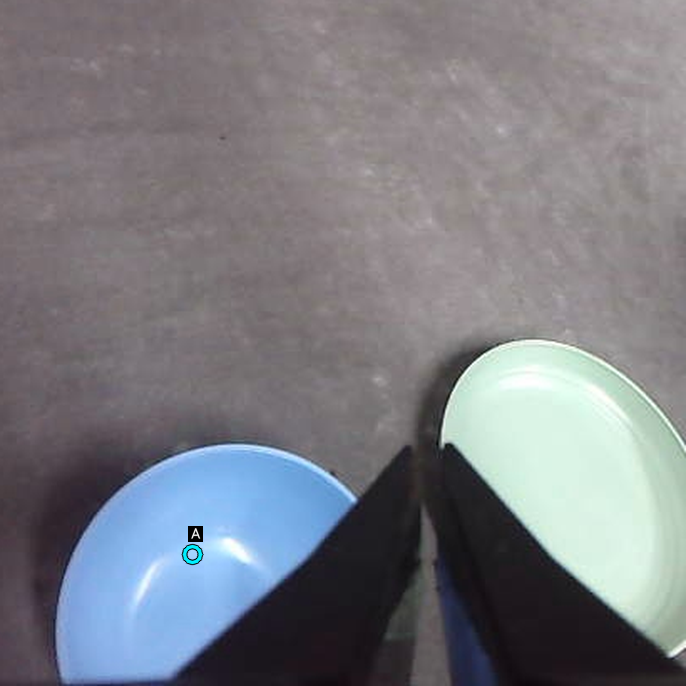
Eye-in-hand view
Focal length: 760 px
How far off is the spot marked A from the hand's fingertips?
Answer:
10.5 in
